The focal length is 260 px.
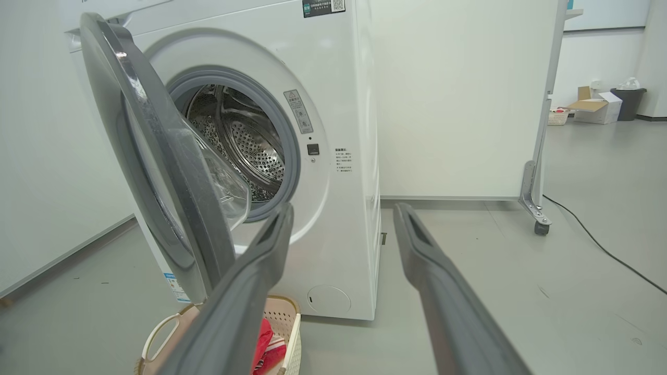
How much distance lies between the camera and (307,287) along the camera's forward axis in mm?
569

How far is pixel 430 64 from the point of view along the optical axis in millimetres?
794

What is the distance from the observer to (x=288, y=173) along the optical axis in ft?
1.563

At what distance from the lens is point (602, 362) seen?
0.434 m

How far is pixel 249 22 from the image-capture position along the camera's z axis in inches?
14.51

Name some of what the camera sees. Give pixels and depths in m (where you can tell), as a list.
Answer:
- cardboard box (594, 107)
- dark cable (599, 245)
- castor leg (536, 212): 0.841 m
- black bin (628, 99)
- round cover (329, 299): 0.570 m
- grey rubber seal (292, 155): 0.461 m

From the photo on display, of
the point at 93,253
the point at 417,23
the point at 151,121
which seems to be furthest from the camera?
the point at 93,253

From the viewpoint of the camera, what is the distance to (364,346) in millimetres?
538

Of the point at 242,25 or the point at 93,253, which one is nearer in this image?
the point at 242,25

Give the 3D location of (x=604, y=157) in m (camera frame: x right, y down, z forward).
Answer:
(1.497, -0.163, 1.340)

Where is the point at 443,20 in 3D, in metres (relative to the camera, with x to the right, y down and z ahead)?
(0.325, -0.491, 0.736)

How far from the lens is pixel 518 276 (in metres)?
0.660

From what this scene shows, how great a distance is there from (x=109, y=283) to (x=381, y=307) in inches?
36.30

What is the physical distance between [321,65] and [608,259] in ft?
2.966

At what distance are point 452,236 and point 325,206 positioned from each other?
0.592m

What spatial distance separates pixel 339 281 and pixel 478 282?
0.398 metres

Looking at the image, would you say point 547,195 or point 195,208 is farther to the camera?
point 547,195

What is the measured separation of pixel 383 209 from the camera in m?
1.071
